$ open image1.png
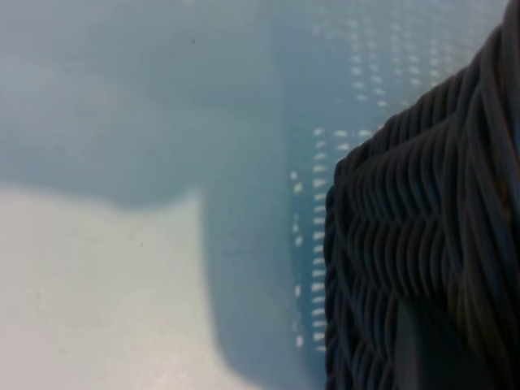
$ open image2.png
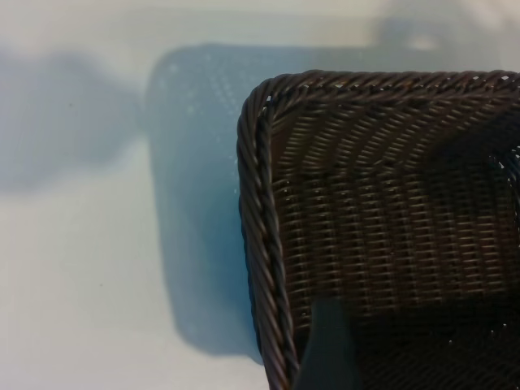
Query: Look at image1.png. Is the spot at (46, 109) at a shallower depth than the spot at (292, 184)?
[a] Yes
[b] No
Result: a
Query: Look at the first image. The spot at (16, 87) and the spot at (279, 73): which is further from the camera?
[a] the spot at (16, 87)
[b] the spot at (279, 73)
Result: b
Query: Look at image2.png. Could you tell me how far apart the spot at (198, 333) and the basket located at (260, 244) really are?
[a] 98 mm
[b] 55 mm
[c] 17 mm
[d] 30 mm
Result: a
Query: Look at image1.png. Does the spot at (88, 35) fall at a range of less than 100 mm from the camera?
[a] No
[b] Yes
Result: a
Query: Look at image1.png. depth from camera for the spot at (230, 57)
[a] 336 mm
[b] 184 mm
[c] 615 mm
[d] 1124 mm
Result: b
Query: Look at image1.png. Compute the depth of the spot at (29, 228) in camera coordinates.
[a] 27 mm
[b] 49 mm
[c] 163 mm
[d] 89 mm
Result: c
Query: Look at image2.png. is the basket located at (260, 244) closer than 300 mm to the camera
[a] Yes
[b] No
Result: a
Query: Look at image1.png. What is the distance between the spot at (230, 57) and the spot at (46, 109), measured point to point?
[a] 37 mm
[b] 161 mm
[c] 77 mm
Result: c
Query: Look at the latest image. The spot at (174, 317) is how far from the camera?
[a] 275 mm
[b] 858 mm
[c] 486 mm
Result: a
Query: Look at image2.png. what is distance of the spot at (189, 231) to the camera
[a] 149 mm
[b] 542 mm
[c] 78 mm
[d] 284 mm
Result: d
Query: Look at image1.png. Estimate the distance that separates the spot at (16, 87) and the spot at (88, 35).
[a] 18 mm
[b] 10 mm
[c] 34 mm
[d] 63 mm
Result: c
